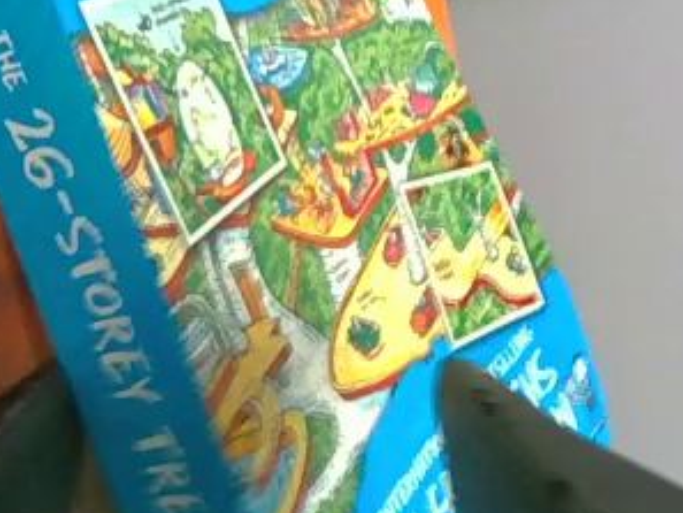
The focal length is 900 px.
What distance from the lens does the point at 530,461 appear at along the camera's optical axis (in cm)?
10.6

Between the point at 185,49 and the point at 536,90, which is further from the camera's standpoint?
the point at 536,90

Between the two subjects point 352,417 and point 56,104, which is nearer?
point 56,104

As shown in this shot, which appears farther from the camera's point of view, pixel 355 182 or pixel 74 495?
pixel 355 182

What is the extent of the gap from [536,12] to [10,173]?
0.75 metres

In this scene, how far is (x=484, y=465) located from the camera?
12.8cm

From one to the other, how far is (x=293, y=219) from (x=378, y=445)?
42mm

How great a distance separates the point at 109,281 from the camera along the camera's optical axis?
5.05 inches

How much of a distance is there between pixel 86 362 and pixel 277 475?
0.110 ft

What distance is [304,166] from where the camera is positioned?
162 mm

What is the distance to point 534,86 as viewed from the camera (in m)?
0.82

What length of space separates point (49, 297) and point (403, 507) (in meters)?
0.07

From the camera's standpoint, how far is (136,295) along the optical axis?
12.8cm

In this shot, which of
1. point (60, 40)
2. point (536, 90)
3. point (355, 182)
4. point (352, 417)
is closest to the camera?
point (60, 40)

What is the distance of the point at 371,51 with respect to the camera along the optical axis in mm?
193

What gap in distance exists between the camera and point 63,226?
0.421ft

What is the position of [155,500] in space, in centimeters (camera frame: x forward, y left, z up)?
(13.3, 2.8, -3.7)

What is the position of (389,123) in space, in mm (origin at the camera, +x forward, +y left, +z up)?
(190, -10, 28)

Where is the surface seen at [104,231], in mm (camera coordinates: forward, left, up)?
(127, 34, 4)

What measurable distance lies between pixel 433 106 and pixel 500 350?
0.186ft

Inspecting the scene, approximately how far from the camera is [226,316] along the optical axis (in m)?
0.14

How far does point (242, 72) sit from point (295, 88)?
15 millimetres

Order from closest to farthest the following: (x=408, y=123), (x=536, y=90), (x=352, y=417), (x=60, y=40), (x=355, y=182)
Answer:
(x=60, y=40) → (x=352, y=417) → (x=355, y=182) → (x=408, y=123) → (x=536, y=90)
